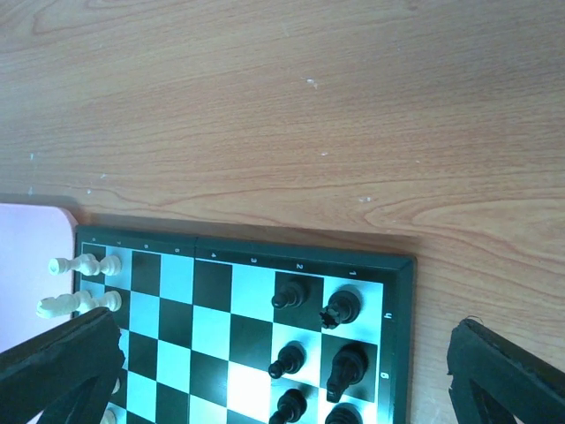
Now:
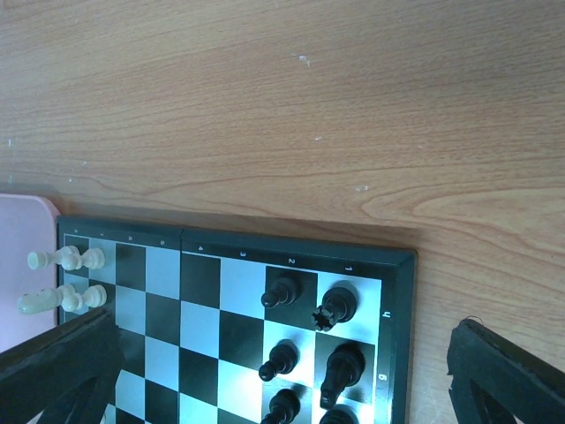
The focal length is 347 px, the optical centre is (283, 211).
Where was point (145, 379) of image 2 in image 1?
[156, 382]
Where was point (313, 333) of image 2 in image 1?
[320, 334]
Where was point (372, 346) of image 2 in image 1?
[375, 346]
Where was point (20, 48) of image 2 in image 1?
[47, 70]
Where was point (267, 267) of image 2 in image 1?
[277, 272]
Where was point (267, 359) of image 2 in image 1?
[276, 358]
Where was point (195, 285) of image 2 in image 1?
[207, 290]
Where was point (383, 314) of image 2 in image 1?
[385, 316]
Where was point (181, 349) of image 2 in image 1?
[192, 352]
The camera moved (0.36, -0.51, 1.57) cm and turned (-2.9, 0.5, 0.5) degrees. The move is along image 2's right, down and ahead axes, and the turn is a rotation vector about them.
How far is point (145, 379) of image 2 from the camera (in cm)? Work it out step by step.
In image 1: (156, 382)
Lens distortion: small
Corrected for the turn = (156, 382) rotated by (2.9, -0.5, -0.5) degrees = (157, 362)
Disparity in y = 362 - 379 = -17 px
Pixels from centre = 362 - 211 = 151 px
Depth = (focal length * move down - pixels from centre * move ahead) / disparity = (347 * (-0.51) - 151 * 1.57) / (-17) = (-176.97 - 237.07) / (-17) = -414.04 / (-17) = 24.4 cm
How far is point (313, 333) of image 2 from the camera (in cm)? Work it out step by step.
In image 1: (320, 334)
Lens distortion: small
Corrected for the turn = (320, 334) rotated by (2.9, -0.5, -0.5) degrees = (317, 314)
Disparity in y = 314 - 333 = -19 px
Pixels from centre = 314 - 211 = 103 px
Depth = (focal length * move down - pixels from centre * move ahead) / disparity = (347 * (-0.51) - 103 * 1.57) / (-19) = (-176.97 - 161.71) / (-19) = -338.68 / (-19) = 17.8 cm
